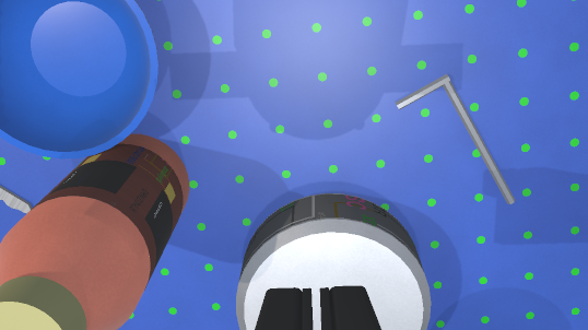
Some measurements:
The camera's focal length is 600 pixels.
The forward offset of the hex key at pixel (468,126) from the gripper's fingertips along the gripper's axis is 13 cm.
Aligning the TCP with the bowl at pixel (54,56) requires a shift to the left.
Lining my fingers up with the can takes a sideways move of 1 cm right.
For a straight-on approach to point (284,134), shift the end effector 1 cm left and 0 cm up.
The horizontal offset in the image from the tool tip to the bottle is 7 cm left.
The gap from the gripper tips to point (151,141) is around 14 cm.
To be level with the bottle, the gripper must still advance 3 cm.
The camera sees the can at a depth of 25 cm.
